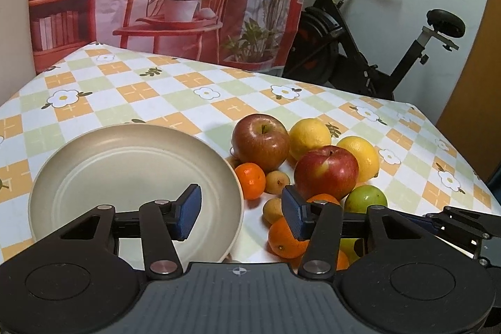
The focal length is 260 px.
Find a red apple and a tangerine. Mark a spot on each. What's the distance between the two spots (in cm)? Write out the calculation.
Red apple: at (259, 137), depth ≈ 26.7 cm
Tangerine: at (252, 179), depth ≈ 24.7 cm
Gap across the image ≈ 4.0 cm
Depth gap = 26.7 − 24.7 = 2.0 cm
Straight-line distance = √(gap across the image² + depth gap²) = √(4.0² + 2.0²) = 4.5 cm
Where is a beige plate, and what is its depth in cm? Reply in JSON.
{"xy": [126, 166], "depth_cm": 25.3}
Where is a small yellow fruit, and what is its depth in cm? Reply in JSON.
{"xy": [362, 149], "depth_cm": 28.8}
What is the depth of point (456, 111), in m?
0.682
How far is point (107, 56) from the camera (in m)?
0.489
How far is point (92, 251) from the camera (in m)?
0.061
